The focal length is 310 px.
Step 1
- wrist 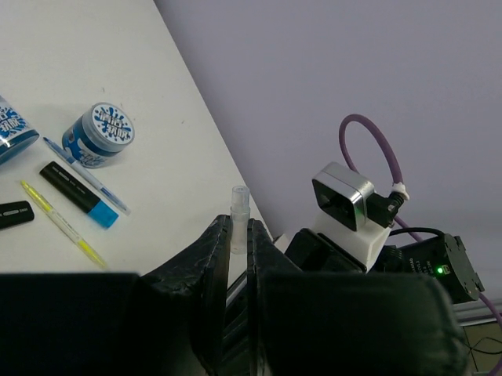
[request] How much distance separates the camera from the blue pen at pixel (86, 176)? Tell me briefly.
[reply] Roughly 0.41 metres.
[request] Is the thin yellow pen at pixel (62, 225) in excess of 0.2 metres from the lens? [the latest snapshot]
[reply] yes
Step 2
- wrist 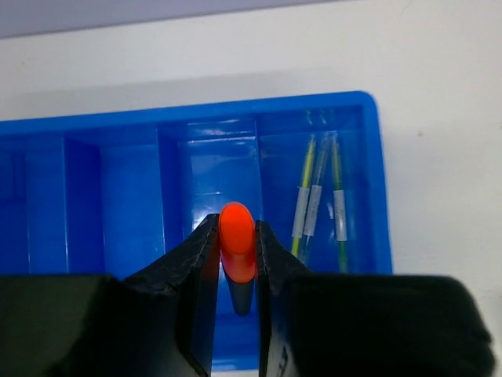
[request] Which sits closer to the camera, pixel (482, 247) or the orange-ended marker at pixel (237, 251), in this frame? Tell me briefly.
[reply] Going with the orange-ended marker at pixel (237, 251).
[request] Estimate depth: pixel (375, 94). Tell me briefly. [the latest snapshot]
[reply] Close to 0.31 metres.
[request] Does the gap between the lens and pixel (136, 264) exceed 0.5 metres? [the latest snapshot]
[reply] no
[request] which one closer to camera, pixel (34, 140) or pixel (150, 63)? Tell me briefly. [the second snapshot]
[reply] Pixel (34, 140) is nearer.
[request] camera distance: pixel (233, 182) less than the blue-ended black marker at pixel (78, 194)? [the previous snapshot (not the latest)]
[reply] no
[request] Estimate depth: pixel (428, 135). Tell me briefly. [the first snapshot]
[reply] Looks like 0.61 metres.
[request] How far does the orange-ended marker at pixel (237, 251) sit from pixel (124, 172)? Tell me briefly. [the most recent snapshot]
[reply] I'd say 0.24 metres.
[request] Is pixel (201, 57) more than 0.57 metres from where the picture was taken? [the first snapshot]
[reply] yes
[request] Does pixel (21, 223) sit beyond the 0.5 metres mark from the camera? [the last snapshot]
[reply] no
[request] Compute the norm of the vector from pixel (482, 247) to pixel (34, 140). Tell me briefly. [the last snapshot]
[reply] About 0.43 metres apart.
